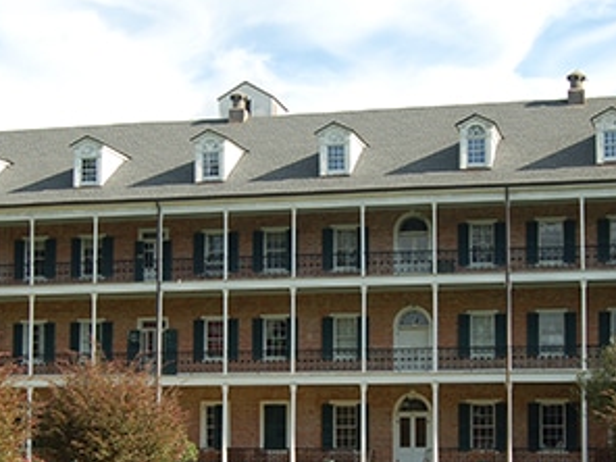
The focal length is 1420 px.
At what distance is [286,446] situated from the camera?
40.6 m

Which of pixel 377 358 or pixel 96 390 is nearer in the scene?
pixel 96 390

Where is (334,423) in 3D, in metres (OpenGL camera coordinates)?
(0.74, -5.48, -40.56)

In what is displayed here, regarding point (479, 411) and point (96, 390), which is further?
point (479, 411)

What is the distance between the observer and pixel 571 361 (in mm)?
38365

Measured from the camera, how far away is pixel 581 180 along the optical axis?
37909 millimetres

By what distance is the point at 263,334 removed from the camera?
4132 cm

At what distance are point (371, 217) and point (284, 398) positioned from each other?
19.0ft

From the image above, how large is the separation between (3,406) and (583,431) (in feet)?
62.3

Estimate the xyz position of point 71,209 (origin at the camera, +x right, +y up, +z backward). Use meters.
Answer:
(-6.86, 0.63, -41.12)

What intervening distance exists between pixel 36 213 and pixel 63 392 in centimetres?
1427

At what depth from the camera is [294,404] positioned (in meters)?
39.7

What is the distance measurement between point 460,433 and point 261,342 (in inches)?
248

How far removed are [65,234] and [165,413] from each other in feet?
51.0

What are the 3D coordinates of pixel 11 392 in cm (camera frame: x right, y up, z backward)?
(-484, -263, -2313)

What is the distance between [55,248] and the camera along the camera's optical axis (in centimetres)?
4285

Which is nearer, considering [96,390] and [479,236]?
[96,390]

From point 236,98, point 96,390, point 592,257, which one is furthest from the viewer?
point 236,98

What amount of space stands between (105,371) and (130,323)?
13.0 metres

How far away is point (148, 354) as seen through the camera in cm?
4177

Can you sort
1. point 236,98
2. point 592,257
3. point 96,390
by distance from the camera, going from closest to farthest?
1. point 96,390
2. point 592,257
3. point 236,98

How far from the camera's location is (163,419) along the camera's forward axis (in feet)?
92.1

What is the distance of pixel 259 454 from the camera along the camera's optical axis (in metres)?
40.5
